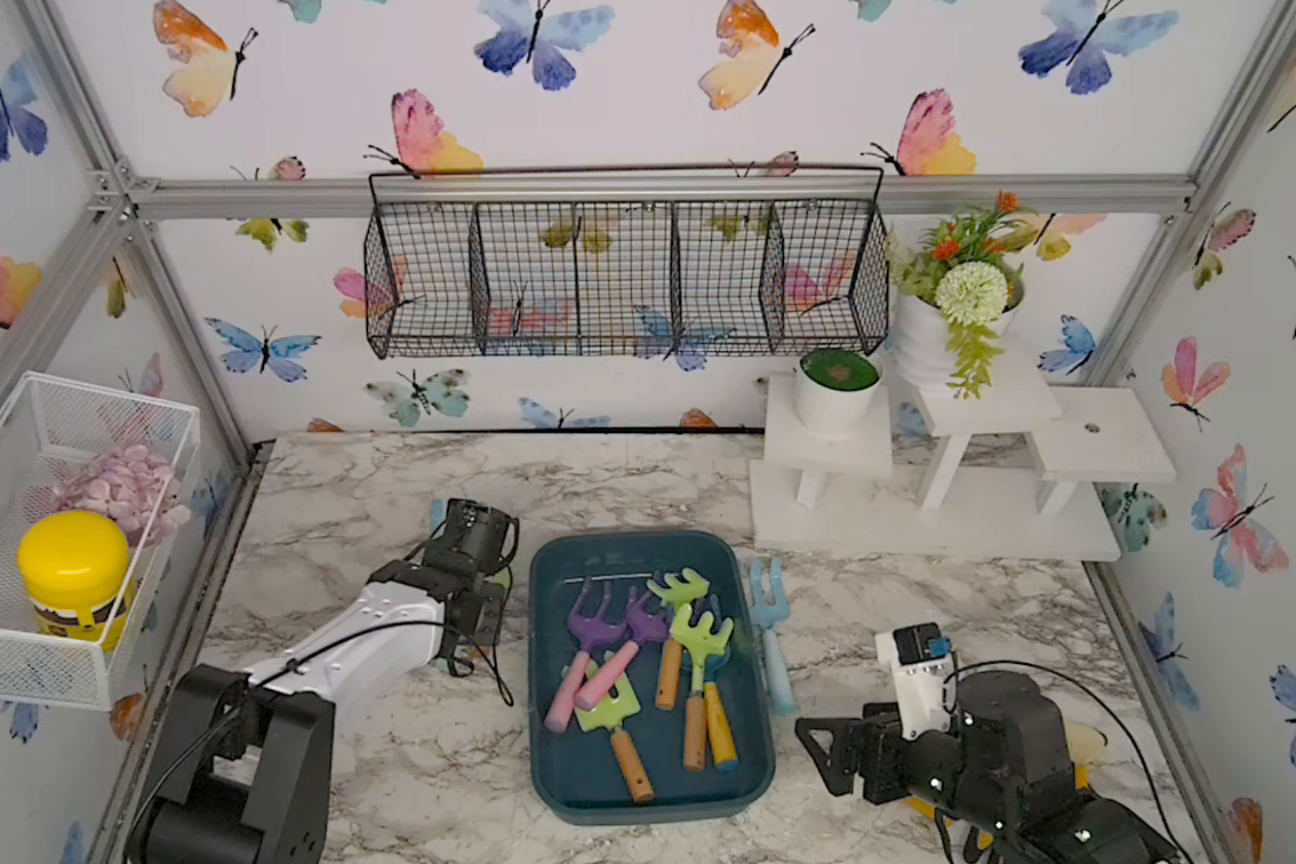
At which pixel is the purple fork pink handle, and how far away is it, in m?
(589, 632), 1.034 m
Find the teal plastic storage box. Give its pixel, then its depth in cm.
(581, 776), 91.6 cm
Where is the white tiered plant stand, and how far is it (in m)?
(993, 474), 1.215 m
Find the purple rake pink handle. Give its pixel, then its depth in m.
(645, 623), 1.039 m
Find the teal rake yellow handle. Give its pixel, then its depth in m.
(722, 746), 0.928 m
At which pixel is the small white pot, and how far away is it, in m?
(840, 383), 0.973 m
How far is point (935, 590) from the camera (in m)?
1.08
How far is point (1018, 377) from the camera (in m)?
0.98
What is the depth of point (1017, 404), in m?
0.96
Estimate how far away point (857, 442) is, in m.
1.01
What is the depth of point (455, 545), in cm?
76.1
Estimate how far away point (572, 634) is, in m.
1.02
